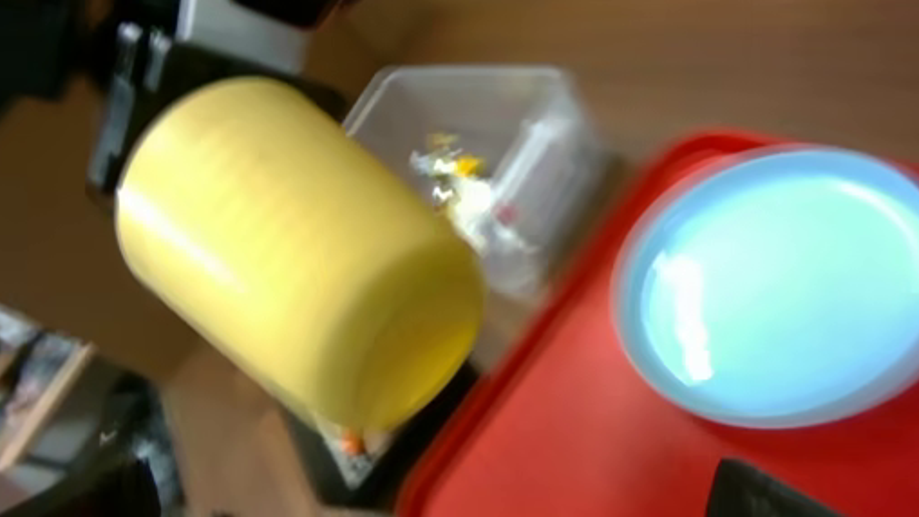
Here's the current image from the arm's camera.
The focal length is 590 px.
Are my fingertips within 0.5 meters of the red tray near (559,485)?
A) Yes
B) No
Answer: A
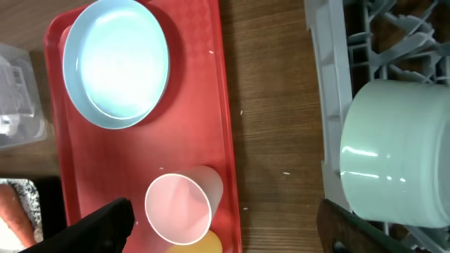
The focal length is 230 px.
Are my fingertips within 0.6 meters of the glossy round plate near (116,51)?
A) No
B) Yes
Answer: B
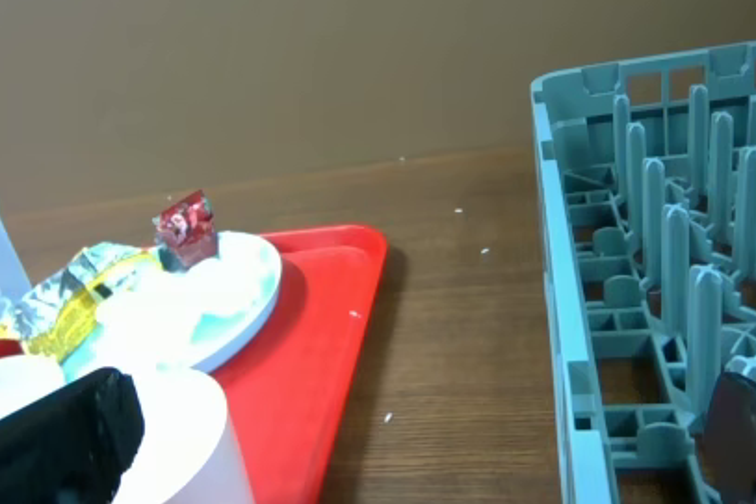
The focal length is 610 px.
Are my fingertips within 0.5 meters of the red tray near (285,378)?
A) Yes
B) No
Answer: A
